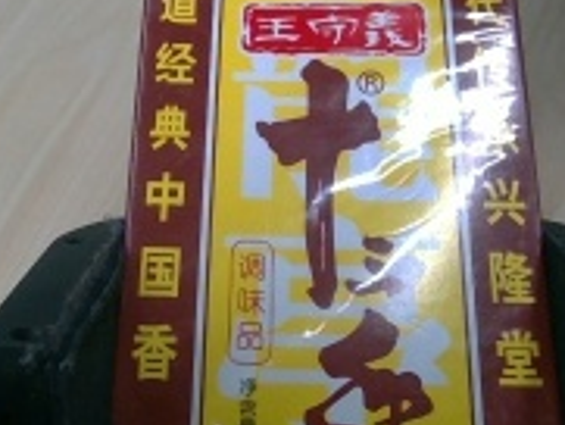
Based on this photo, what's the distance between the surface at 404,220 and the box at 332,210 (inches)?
0.4 inches
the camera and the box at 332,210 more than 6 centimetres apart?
Yes
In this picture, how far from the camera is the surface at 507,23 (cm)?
9.6 centimetres
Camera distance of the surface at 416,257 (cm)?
8.6 centimetres
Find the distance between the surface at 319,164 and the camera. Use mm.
90 millimetres
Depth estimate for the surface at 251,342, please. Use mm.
83 millimetres
